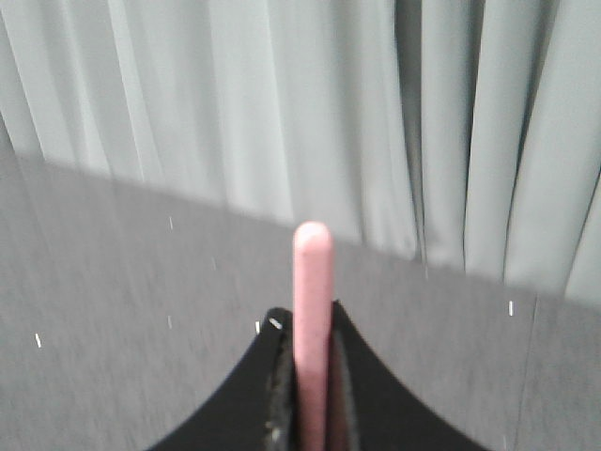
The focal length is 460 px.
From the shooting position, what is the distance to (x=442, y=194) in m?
0.59

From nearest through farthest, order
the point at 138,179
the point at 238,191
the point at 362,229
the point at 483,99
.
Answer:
the point at 483,99, the point at 362,229, the point at 238,191, the point at 138,179

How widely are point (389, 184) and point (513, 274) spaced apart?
0.20m

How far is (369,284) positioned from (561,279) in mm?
231

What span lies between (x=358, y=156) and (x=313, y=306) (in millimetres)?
574

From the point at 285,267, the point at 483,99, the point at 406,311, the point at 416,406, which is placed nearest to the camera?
the point at 416,406

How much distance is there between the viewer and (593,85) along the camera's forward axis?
18.34 inches

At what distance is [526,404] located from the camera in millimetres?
440

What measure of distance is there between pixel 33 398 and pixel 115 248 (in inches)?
10.61

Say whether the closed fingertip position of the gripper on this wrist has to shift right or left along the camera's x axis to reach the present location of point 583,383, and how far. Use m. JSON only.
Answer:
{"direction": "right", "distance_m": 0.279}

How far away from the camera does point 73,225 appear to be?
2.485 ft

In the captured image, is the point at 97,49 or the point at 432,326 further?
the point at 97,49

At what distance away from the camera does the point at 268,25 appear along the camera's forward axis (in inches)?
24.07

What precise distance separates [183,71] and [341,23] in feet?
0.86

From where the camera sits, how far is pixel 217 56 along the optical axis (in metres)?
0.68

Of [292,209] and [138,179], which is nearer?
[292,209]

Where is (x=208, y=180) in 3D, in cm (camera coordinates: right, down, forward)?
(-15.1, -5.7, 78.6)

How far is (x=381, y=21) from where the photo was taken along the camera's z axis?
52.1cm

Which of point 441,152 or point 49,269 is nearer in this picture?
point 441,152

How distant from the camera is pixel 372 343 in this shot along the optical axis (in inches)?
20.24

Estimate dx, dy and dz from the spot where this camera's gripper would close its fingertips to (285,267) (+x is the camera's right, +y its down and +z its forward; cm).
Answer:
(-1.9, 4.1, 52.4)

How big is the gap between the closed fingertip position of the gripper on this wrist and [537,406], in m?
0.42

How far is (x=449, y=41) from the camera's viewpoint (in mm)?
504

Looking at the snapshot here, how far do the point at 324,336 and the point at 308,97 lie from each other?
560 mm

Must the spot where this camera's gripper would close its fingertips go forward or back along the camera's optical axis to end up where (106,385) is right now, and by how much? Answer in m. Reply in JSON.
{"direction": "forward", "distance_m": 0.354}

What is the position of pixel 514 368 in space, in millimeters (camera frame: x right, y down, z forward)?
(222, 158, 478)

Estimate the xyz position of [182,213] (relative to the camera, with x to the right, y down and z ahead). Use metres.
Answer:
(-0.193, -0.002, 0.779)
